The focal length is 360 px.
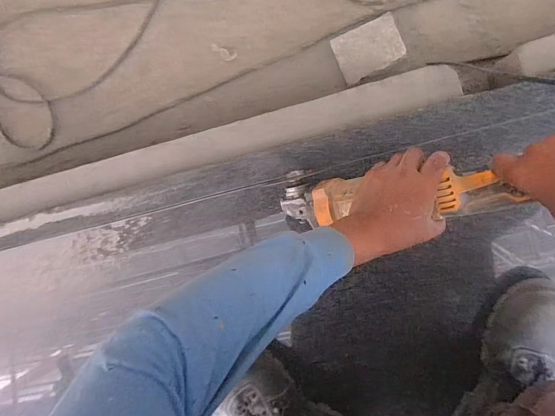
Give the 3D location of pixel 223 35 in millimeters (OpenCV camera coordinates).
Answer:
(-113, -372, 755)

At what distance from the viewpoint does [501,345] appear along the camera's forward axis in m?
0.473

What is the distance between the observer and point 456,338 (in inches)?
21.10

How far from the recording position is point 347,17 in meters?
0.684

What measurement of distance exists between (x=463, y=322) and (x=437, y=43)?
517 millimetres

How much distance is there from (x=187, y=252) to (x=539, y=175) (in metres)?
0.518

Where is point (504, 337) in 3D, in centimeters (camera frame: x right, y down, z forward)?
(31.0, 17.6, 47.0)

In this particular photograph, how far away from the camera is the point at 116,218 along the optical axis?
66.2cm

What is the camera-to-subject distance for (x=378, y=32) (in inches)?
25.53

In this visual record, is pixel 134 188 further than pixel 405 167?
Yes

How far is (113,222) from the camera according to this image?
2.190 feet

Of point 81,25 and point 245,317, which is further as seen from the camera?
point 81,25

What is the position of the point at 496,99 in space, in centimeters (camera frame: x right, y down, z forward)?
(31.9, -15.7, 47.5)

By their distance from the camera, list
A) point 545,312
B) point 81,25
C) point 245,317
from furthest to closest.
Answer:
1. point 81,25
2. point 545,312
3. point 245,317

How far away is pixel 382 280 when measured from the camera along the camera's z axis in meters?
0.559

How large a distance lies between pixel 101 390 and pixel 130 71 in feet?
2.540

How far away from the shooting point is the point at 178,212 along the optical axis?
63.2cm

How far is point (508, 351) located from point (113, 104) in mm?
907

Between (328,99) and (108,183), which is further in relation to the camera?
(108,183)

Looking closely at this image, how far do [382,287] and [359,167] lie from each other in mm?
194

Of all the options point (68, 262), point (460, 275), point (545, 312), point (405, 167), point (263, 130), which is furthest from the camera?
point (68, 262)

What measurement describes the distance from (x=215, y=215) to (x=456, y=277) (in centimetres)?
39.5

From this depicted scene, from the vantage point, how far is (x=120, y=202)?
654 millimetres
